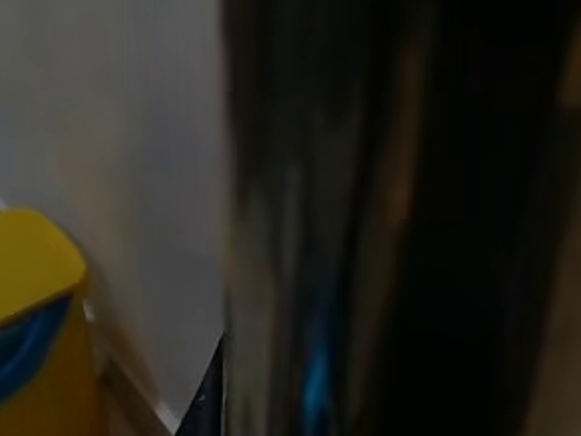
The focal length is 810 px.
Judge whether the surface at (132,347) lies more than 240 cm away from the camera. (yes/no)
No
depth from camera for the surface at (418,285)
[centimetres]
About 8.0 cm
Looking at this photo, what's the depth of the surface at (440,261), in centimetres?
About 8.2 cm
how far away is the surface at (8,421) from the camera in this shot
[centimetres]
About 96.4 cm
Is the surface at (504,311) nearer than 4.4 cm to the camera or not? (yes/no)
No
